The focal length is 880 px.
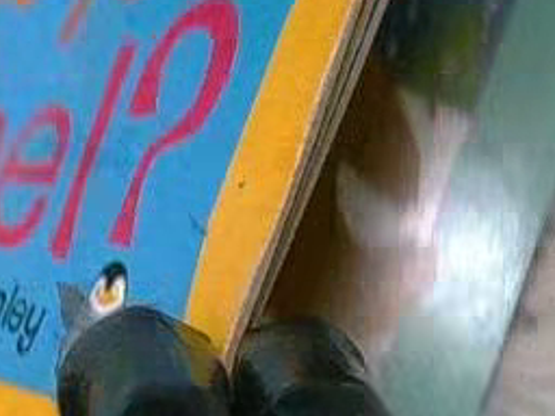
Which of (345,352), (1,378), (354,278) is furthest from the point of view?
(354,278)

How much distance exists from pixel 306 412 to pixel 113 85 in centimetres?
8.4

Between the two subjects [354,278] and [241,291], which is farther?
[354,278]

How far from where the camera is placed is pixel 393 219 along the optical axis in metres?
0.223

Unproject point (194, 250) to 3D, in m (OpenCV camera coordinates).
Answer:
(-0.011, 0.006, 0.114)

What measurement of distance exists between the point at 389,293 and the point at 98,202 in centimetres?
9.9

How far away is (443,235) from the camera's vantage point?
22.1 centimetres

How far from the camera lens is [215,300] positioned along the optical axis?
0.108 meters

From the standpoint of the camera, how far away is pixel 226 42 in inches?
4.97

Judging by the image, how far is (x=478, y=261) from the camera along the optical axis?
0.713 ft

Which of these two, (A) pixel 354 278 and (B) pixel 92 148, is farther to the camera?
(A) pixel 354 278

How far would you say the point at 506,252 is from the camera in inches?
8.58

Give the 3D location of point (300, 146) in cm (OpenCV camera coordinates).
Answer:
(0.2, -0.7, 10.9)

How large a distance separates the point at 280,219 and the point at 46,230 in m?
0.051

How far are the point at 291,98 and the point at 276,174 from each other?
0.010 m

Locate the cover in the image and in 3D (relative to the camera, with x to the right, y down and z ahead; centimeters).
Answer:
(115, 37), at (-2.7, -2.8, 14.7)

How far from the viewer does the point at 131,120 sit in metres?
0.135

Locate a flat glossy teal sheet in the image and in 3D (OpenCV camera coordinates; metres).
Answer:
[525, 122], at (0.061, -0.020, 0.234)

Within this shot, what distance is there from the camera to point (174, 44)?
13.5cm
